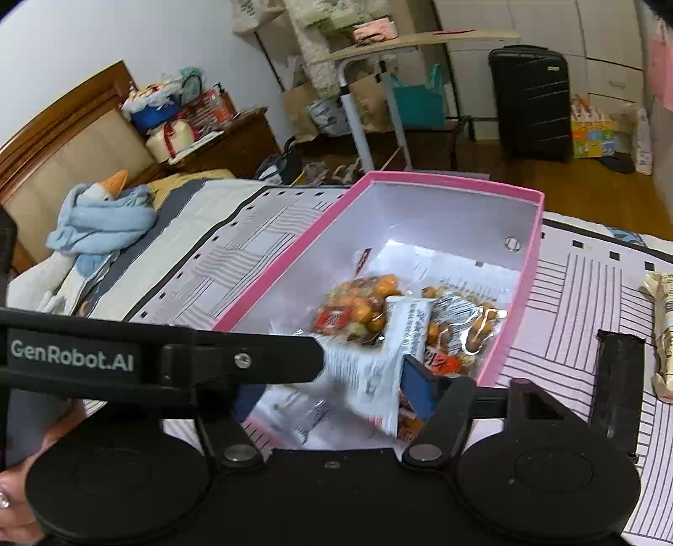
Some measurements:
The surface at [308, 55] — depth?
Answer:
approx. 1016 mm
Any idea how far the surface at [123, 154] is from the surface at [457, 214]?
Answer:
approx. 1194 mm
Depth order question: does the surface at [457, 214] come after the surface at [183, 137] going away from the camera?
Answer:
no
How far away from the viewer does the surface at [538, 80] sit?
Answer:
approx. 834 mm
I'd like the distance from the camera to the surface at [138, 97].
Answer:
approx. 846 mm
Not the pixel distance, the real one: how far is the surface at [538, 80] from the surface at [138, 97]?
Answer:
approx. 1553 mm
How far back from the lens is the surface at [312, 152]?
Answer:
approx. 1699 mm
